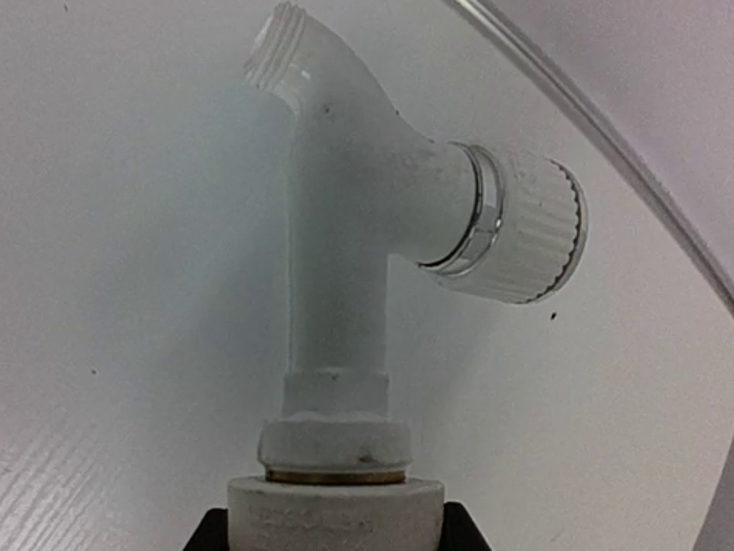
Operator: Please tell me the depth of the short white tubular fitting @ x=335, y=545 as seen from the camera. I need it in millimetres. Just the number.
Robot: 72
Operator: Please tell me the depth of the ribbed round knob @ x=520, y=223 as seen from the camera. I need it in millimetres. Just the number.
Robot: 113
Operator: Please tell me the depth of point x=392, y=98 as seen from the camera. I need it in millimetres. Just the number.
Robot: 233
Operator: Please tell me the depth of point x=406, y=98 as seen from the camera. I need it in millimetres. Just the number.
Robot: 237
